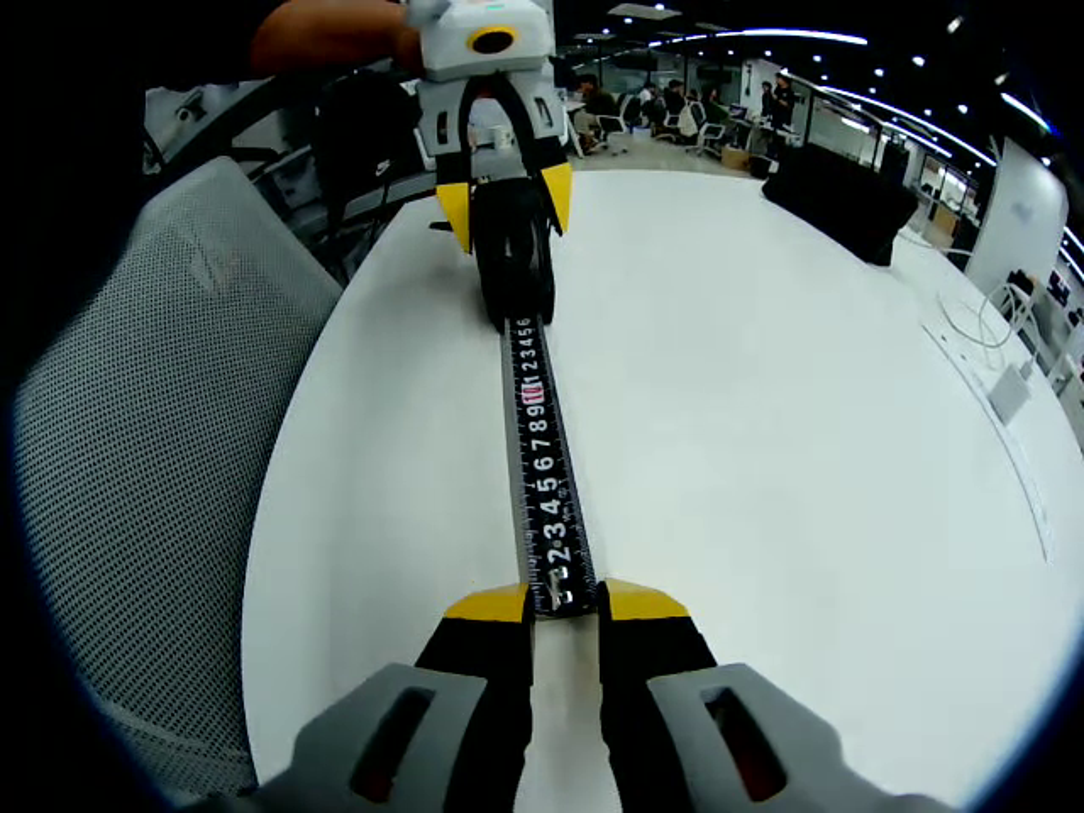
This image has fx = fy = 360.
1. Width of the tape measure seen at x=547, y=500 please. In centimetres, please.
About 2.4 cm
